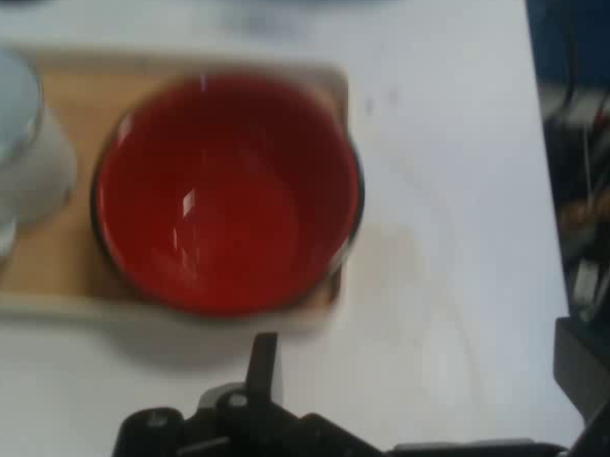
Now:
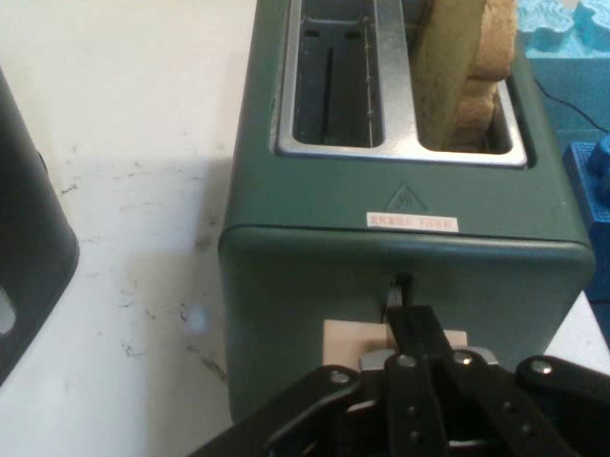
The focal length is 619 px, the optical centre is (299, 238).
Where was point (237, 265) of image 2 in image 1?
out of view
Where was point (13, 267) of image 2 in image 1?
out of view
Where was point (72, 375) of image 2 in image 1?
out of view
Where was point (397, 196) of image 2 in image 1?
out of view
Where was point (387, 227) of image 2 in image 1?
out of view
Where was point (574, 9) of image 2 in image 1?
out of view
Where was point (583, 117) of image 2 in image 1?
out of view
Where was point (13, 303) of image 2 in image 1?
out of view
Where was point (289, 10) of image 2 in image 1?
out of view
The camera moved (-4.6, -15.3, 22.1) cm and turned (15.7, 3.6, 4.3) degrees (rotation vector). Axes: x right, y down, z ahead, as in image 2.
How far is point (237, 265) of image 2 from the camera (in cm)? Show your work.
In image 1: out of view, so can't triangulate
Depth by eye ≈ 20.8 cm
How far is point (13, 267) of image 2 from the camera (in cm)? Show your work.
In image 1: out of view, so can't triangulate
Depth by eye ≈ 32.1 cm
